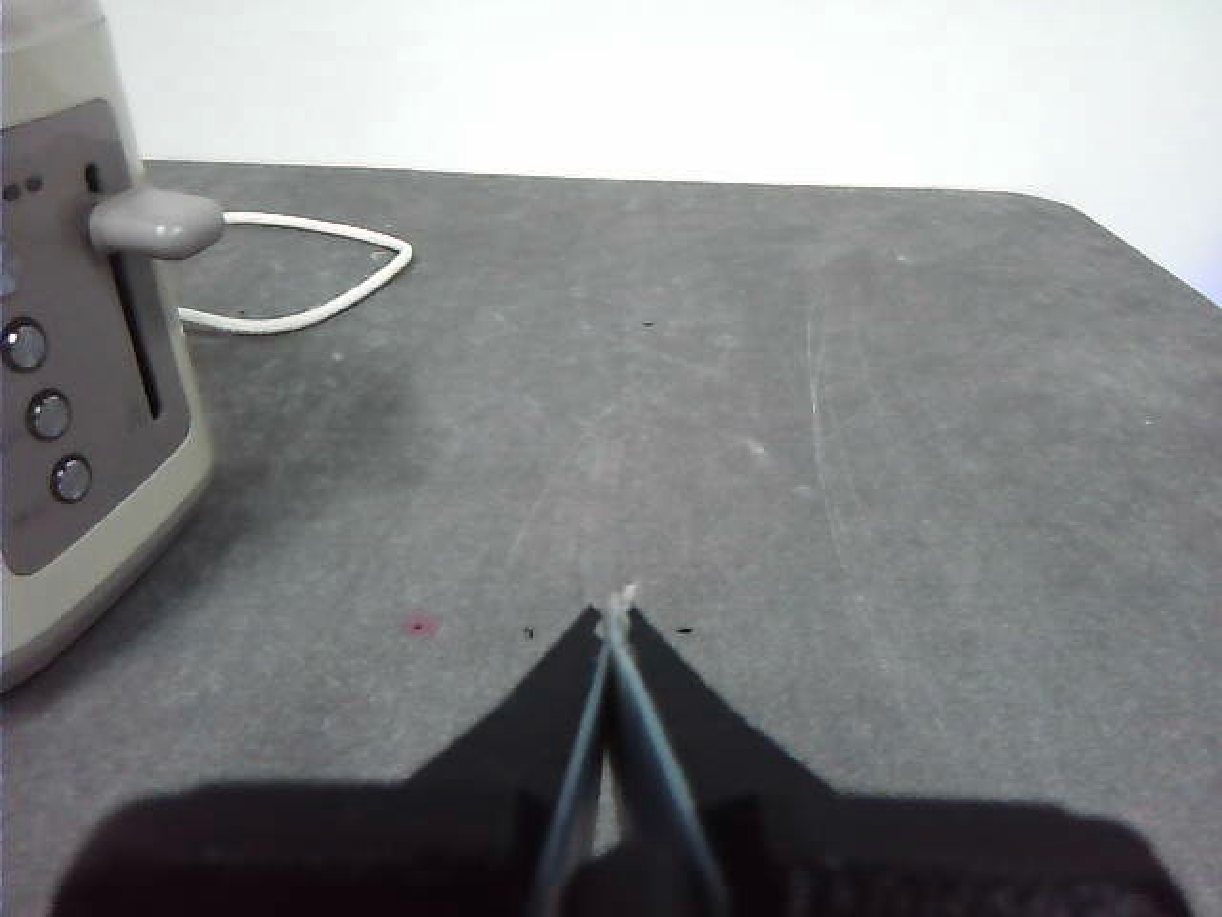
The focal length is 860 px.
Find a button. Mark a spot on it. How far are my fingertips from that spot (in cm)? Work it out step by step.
Where the fingertips would meet: at (625, 622), depth ≈ 13.4 cm
Button: at (48, 415), depth ≈ 22.9 cm
Ahead = object depth − fingertip depth = 22.9 − 13.4 = 9.5 cm
Right of the fingertips ≈ -15.3 cm
Down from the fingertips ≈ -3.7 cm
Straight-line distance = √(ahead² + right² + down²) = √(9.5² + (-15.3)² + (-3.7)²) = 18.4 cm
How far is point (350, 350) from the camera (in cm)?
44.4
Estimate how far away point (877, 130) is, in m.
0.717
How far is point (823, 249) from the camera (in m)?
0.608
